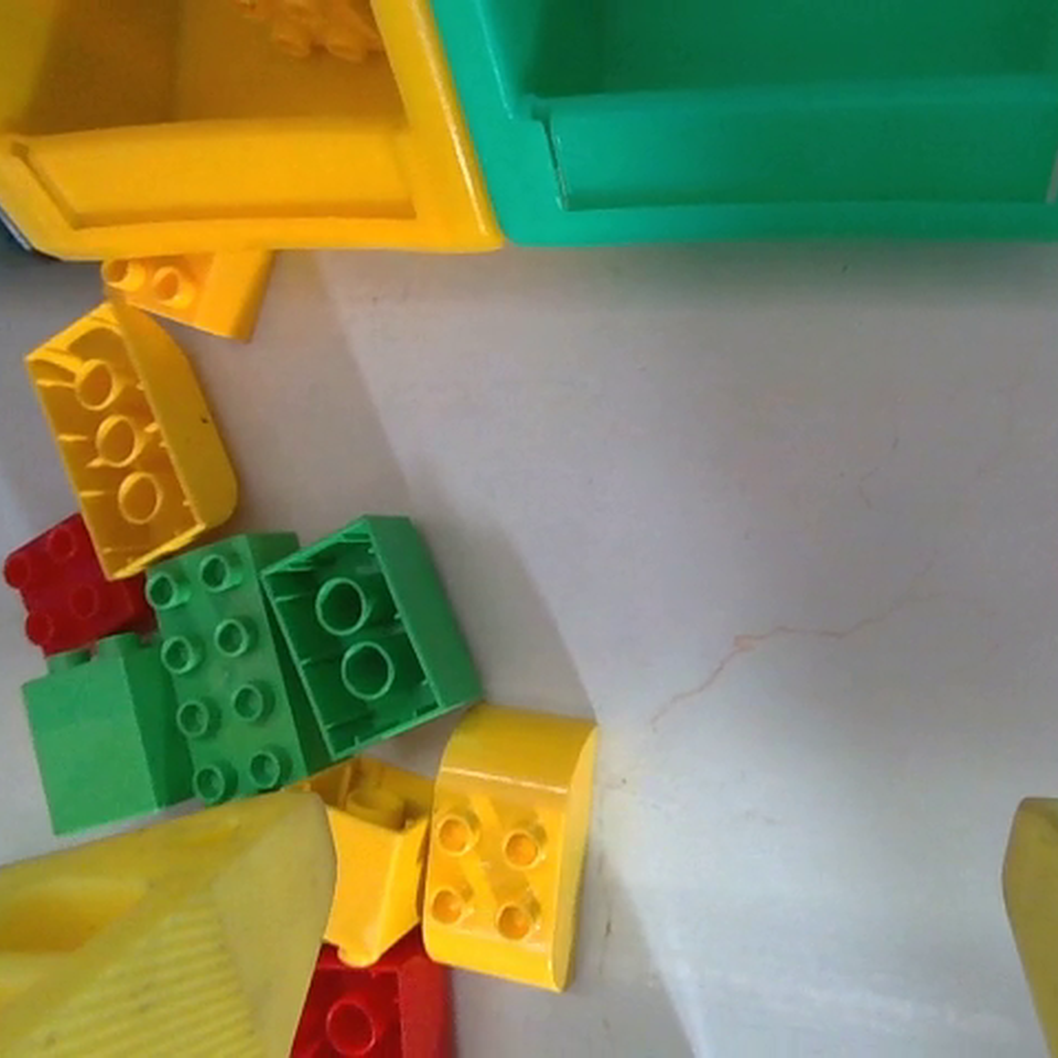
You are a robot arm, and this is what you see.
Q1. Which way does the red block at (78,607) travel if it's shoved inward, toward the photo's middle, right or left?
A1. right

Q2. If a horizontal line swept up the image from its bottom edge, which would it touch first, the yellow lego at (519,770) or the green brick at (362,607)?
A2. the yellow lego

Q3. If the screen darkens row by row starting at the top, which of the yellow lego at (519,770) or the green brick at (362,607) goes dark first?
A3. the green brick

Q4. Which is nearer the right edge of the frame, the red block at (78,607) or the green brick at (362,607)?
A4. the green brick

